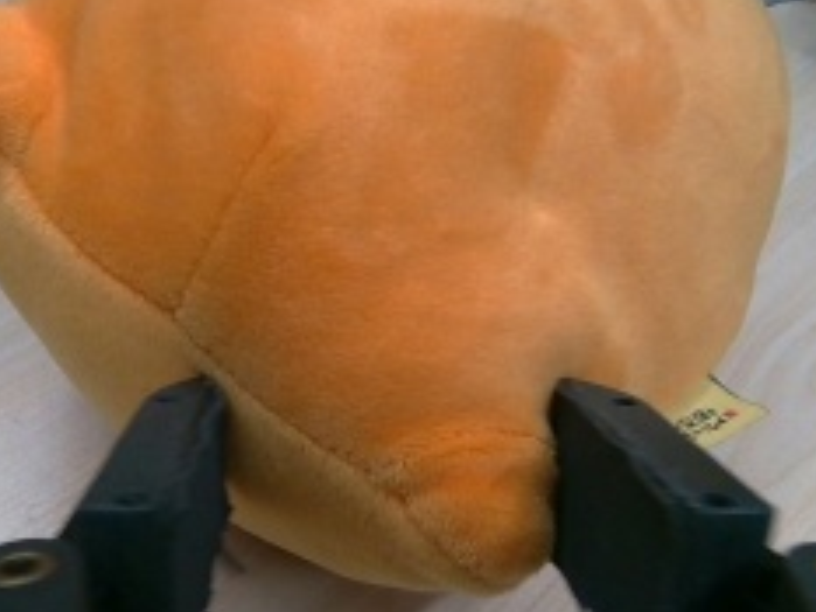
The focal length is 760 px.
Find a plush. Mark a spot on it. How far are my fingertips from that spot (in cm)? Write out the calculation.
Where the fingertips would meet: at (387, 452), depth ≈ 11.4 cm
Plush: at (386, 201), depth ≈ 8.5 cm
Ahead = object depth - fingertip depth = 8.5 - 11.4 = -2.9 cm
Right of the fingertips ≈ -0.2 cm
Down from the fingertips ≈ -3.0 cm
Straight-line distance = sqrt(ahead^2 + right^2 + down^2) = sqrt((-2.9)^2 + (-0.2)^2 + (-3.0)^2) = 4.2 cm
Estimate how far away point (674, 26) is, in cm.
11.3
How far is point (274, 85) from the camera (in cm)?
9.5
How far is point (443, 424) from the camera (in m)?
0.086
